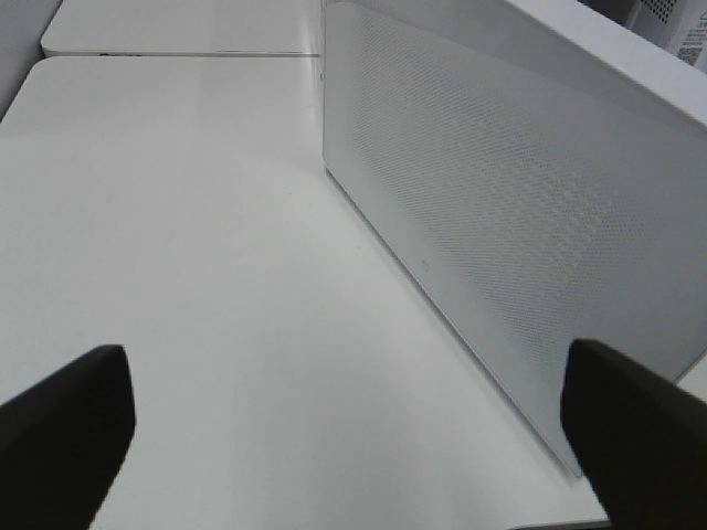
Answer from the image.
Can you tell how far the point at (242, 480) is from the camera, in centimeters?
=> 33.7 centimeters.
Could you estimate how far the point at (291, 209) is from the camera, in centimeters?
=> 49.7 centimeters.
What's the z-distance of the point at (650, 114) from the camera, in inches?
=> 8.3 inches.
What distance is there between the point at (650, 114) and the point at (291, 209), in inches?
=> 13.1 inches.
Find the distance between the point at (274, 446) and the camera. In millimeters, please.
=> 351 millimeters.
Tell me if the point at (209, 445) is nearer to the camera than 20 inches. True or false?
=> True.
